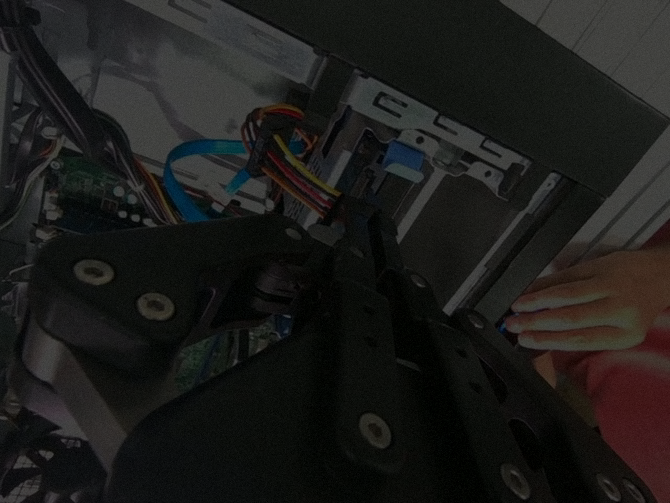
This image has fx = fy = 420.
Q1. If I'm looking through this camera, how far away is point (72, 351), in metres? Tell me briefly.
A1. In camera coordinates, point (72, 351) has a depth of 0.065 m.

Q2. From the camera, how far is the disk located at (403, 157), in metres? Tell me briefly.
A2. Relative to the camera, the disk located at (403, 157) sits at a depth of 0.167 m.

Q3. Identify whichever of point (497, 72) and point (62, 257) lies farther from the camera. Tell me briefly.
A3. Out of point (497, 72) and point (62, 257), the one further from the camera is point (497, 72).

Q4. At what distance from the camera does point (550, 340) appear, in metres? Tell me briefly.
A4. From where the picture was taken, point (550, 340) is about 0.403 m away.

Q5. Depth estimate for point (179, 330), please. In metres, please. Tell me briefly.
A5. Looking through the camera, point (179, 330) is about 0.068 m away.

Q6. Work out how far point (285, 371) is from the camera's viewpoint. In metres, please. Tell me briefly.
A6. Looking through the camera, point (285, 371) is about 0.075 m away.

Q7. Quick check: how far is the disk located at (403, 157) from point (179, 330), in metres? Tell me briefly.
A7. The actual distance between the disk located at (403, 157) and point (179, 330) is close to 0.124 m.

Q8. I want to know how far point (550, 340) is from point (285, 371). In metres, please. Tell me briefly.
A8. As the crow flies, point (550, 340) to point (285, 371) is 0.400 m.

